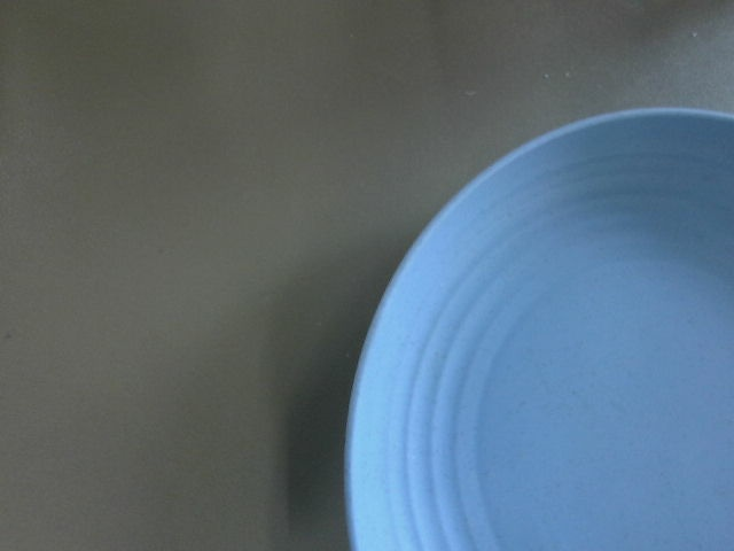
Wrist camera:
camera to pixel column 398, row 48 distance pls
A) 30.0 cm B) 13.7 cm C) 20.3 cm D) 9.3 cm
C
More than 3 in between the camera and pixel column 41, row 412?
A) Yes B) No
A
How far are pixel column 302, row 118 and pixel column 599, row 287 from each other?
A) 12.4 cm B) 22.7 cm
A
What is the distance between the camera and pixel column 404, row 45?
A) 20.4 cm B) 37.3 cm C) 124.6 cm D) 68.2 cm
A
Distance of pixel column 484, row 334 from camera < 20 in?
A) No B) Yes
B
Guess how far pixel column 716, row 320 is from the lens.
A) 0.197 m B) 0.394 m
A
